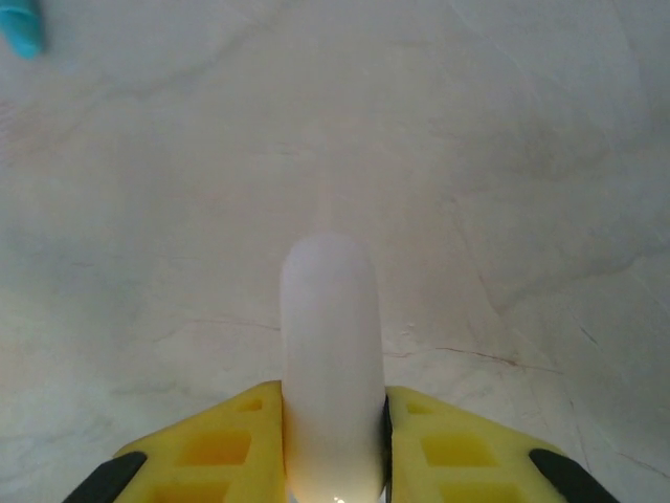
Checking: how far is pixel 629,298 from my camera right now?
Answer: approximately 116 millimeters
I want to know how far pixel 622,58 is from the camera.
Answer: approximately 123 millimeters
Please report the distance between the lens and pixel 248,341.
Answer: approximately 194 millimeters
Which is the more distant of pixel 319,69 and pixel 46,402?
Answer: pixel 46,402
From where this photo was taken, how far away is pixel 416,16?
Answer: approximately 162 millimeters
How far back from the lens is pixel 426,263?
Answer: approximately 150 millimeters
